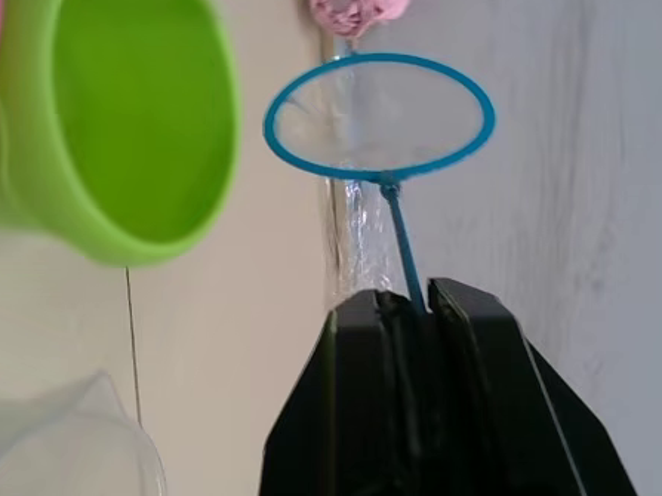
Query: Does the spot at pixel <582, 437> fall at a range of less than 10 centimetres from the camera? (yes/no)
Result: Yes.
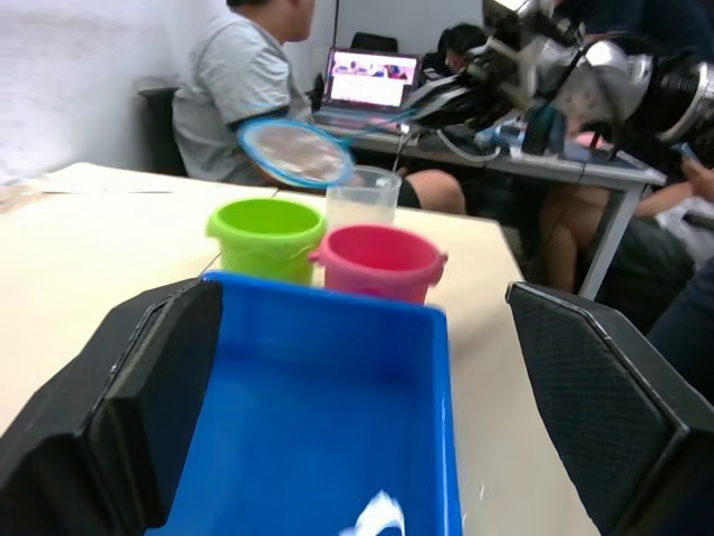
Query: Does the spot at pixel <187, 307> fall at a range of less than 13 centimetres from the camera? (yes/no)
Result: Yes.
